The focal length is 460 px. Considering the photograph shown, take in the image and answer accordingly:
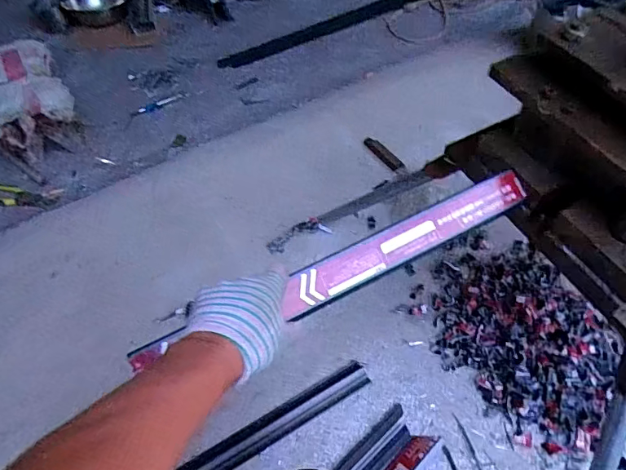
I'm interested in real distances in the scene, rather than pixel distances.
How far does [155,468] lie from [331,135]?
37.32 inches

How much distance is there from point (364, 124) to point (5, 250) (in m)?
0.883

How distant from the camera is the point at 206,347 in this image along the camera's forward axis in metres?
0.402

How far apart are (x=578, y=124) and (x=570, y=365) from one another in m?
0.446

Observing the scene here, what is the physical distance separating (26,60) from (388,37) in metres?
1.049

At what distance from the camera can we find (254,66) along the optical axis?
148.4cm

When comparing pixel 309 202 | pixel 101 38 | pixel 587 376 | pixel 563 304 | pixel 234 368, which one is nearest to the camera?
pixel 234 368

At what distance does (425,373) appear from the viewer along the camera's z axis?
79.9 centimetres

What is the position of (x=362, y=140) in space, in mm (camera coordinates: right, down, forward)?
(121, -231, 1122)

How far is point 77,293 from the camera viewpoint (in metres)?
0.963

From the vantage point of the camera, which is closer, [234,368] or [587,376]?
[234,368]

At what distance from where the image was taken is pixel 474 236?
956mm

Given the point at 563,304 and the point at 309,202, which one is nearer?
the point at 563,304

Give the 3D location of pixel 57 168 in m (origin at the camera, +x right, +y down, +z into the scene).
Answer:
(-0.705, -0.183, 1.263)

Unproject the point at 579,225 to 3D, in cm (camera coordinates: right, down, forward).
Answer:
(29.3, -1.0, 50.3)

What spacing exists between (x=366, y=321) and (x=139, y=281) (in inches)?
18.47

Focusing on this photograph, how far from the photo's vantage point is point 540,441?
2.361ft

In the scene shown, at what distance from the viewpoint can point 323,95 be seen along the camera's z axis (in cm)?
131.6

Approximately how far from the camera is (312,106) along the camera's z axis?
1.281 metres

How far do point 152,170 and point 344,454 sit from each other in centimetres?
81.2

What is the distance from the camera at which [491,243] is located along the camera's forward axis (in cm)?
94.1

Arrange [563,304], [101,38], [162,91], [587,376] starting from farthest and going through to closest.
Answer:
[101,38], [162,91], [563,304], [587,376]

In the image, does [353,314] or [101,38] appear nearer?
[353,314]
